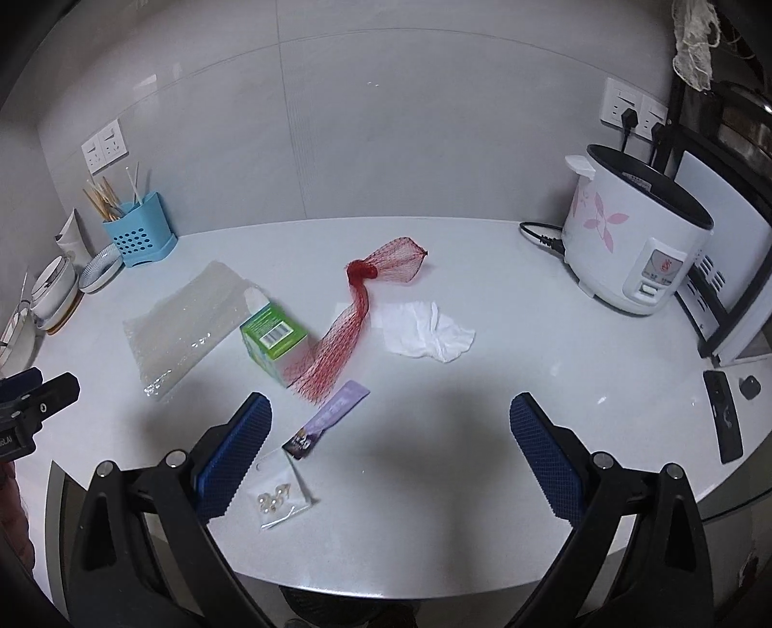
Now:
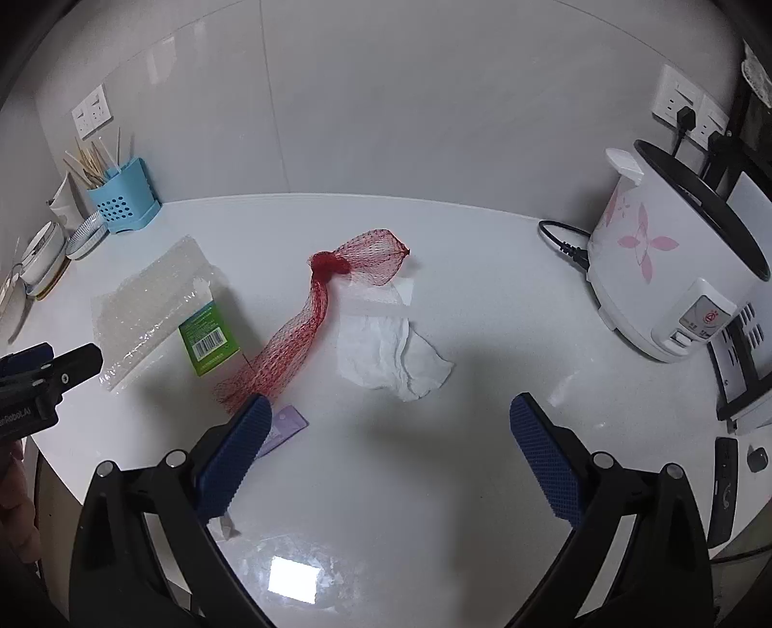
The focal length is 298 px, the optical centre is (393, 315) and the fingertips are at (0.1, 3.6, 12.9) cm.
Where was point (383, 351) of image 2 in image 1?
[420, 328]
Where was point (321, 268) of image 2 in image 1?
[357, 273]
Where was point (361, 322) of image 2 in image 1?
[400, 308]
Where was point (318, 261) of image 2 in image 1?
[353, 267]
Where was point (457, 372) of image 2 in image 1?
[479, 338]
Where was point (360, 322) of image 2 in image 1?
[399, 308]
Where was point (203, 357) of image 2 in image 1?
[274, 345]
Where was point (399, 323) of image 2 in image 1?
[429, 305]
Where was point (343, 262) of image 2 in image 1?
[372, 268]
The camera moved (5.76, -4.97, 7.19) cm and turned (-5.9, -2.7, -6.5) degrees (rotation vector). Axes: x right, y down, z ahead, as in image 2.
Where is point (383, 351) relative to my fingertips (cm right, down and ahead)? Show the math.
Match in image 1: (420, 328)
Lens distortion: small
Without the rotation = (420, 328) rotated by (5.9, 2.7, 6.5) degrees = (434, 301)
Parallax in x = 434 − 383 = 51 px
Pixels from centre = 434 − 393 = 41 px
Depth = (focal length × move right − pixels from centre × move ahead) / parallax = (298 × 5.76 − 41 × 7.19) / 51 = (1716.48 − 294.79) / 51 = 1421.69 / 51 = 27.9 cm
Right of the camera = (x − centre x) × depth / focal length = (383 − 393) × 27.9 / 298 = -0.9 cm
Down from the camera = (y − centre y) × depth / focal length = (351 − 315) × 27.9 / 298 = 3.4 cm
Offset = (right, down, depth) − fingertips = (-0.9, 3.4, 27.9) − (0.1, 3.6, 12.9) = (-1.0, -0.2, 15.0) cm
Between the fingers? no
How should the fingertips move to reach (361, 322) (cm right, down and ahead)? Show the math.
Match in image 1: (400, 308)
Lens distortion: small
Without the rotation = (400, 308) rotated by (5.9, 2.7, 6.5) degrees = (417, 279)
Parallax in x = 417 − 361 = 56 px
Pixels from centre = 417 − 393 = 24 px
Depth = (focal length × move right − pixels from centre × move ahead) / parallax = (298 × 5.76 − 24 × 7.19) / 56 = (1716.48 − 172.56) / 56 = 1543.92 / 56 = 27.6 cm
Right of the camera = (x − centre x) × depth / focal length = (361 − 393) × 27.6 / 298 = -3.0 cm
Down from the camera = (y − centre y) × depth / focal length = (322 − 315) × 27.6 / 298 = 0.6 cm
Offset = (right, down, depth) − fingertips = (-3.0, 0.6, 27.6) − (0.1, 3.6, 12.9) = (-3.1, -3.0, 14.7) cm
Between the fingers? no
